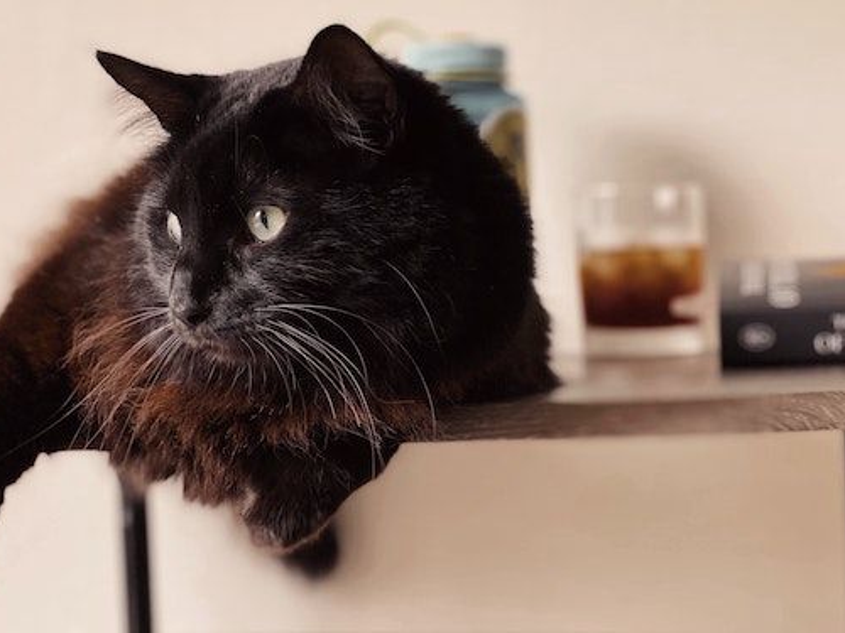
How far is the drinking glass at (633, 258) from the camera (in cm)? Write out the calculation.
Edges: (641, 183), (641, 355)
Actual size ≈ 14.8 cm
Apparent size = 355 − 183 = 172 px
Focal length ≈ 1210 px
Distance = focal length × actual size / apparent size = 1210 × 14.8 / 172 = 104.1 cm
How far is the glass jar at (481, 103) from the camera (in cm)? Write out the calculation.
Edges: (404, 50), (528, 188)
Actual size ≈ 15.3 cm
Apparent size = √((528 − 404)² + (188 − 50)²) = 186 px
Distance = focal length × actual size / apparent size = 1210 × 15.3 / 186 = 99.5 cm
